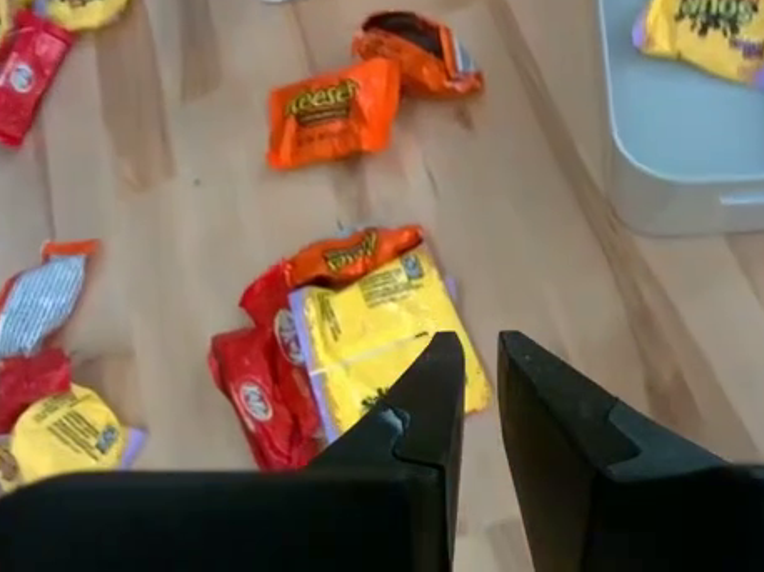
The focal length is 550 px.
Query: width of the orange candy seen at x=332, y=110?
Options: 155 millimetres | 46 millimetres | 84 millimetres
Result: 46 millimetres
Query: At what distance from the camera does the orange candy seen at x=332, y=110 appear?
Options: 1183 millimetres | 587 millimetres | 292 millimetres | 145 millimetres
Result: 292 millimetres
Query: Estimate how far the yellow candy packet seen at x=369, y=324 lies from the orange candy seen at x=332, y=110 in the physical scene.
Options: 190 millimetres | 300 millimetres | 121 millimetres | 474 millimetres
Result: 121 millimetres
